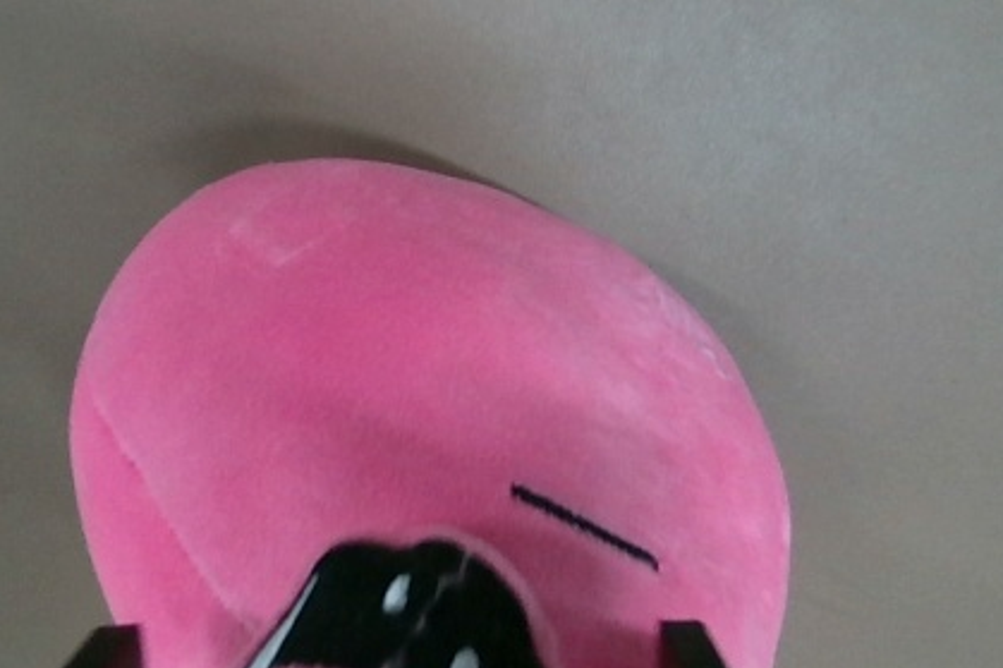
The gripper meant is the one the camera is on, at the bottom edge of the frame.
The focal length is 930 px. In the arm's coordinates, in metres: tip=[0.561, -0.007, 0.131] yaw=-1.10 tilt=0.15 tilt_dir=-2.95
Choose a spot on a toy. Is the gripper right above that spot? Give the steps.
Toy: pixel (417, 453)
Spot straight below the gripper: (440, 398)
Gap right in the picture ~ 0.000 m
Gap up in the picture ~ 0.019 m (measured parallel to the ground, though from here the point appears below the landing spot)
Picture right, in the arm's axes = (cos(yaw), sin(yaw)) = (cos(-1.10), sin(-1.10)) = (0.454, -0.891)
Picture up, in the arm's axes = (-sin(yaw), cos(yaw)) = (0.891, 0.454)
Move = gap right * picture right + gap up * picture up = 0.000 * (0.454, -0.891) + 0.019 * (0.891, 0.454) = (0.017, 0.009) m
Goal = tip + move = (0.561, -0.007) + (0.017, 0.009) = (0.578, 0.002) m
Length of the move = sqrt(0.017**2 + 0.009**2) = 0.019 m
Lined up (within 0.02 m)? 0.019 < 0.02, so yes
